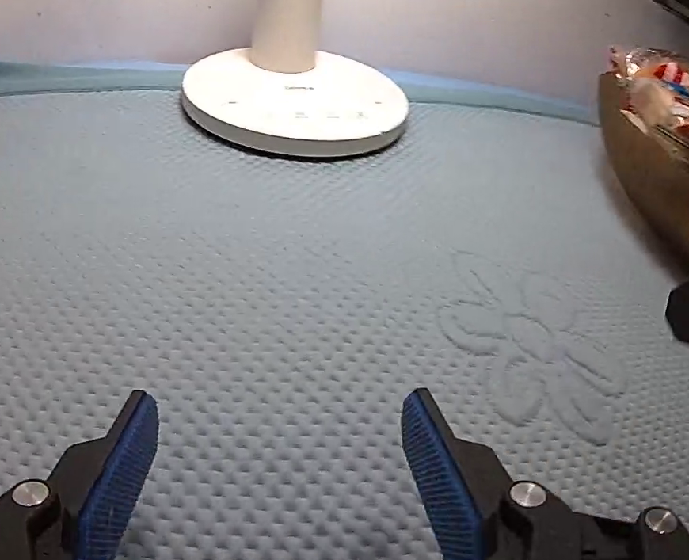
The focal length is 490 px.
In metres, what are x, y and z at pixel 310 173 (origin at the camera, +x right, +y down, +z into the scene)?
(-0.018, -0.059, 0.269)

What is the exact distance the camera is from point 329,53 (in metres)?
0.373

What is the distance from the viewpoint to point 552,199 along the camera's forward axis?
30.4 cm

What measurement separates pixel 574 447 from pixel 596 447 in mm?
12

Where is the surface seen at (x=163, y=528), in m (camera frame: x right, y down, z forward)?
(-0.052, 0.075, 0.125)

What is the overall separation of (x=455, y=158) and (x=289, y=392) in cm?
21.1

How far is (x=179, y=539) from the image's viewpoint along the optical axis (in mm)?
124

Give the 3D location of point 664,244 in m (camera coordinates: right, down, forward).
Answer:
(0.232, -0.025, 0.297)

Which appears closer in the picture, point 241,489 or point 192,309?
point 241,489

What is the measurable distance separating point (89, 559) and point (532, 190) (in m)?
0.313

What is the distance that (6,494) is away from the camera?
0.208 feet

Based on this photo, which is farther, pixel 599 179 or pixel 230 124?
pixel 599 179

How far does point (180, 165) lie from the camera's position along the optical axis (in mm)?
255

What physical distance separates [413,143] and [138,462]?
0.273 meters

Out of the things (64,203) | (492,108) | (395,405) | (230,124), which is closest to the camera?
(395,405)

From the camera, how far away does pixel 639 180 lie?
268 mm

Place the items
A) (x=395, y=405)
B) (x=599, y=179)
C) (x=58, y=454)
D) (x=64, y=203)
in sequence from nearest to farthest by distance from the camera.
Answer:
(x=58, y=454), (x=395, y=405), (x=64, y=203), (x=599, y=179)

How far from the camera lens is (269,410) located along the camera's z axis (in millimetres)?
163

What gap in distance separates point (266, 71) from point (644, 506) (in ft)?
1.138

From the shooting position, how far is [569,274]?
0.251 meters

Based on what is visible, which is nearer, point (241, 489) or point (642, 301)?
point (241, 489)

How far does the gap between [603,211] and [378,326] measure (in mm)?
212

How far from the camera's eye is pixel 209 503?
0.135 metres
